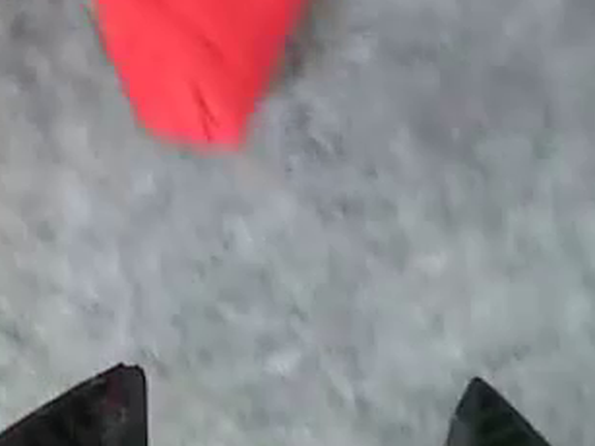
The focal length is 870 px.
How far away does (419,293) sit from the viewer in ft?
0.608

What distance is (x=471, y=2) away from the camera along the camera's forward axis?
157mm

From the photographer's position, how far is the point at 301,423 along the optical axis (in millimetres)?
201

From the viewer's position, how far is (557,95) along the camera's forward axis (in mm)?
166

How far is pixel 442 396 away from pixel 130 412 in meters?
0.096

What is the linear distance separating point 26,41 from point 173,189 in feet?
0.129

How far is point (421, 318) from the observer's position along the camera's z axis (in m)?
0.188

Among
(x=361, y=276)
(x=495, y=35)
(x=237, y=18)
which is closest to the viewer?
(x=237, y=18)

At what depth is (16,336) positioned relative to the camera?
0.187 meters

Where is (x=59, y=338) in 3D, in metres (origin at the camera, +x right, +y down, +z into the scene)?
(-0.052, 0.025, 0.188)

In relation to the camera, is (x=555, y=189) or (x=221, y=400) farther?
(x=221, y=400)

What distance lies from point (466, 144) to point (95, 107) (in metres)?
0.070

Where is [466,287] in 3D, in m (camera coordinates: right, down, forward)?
(0.035, 0.014, 0.185)

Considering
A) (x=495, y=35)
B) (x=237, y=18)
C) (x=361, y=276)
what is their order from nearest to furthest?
(x=237, y=18), (x=495, y=35), (x=361, y=276)

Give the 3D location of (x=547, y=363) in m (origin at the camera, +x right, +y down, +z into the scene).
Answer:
(0.054, 0.031, 0.195)

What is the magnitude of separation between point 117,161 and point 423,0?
6.4 cm

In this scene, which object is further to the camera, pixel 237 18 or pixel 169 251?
pixel 169 251

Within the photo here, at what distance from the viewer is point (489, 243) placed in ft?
0.591

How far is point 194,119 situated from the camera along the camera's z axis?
0.473ft

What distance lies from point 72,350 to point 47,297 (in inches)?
0.57

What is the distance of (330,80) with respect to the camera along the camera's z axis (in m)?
0.163

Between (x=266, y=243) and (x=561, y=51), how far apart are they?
6.5cm
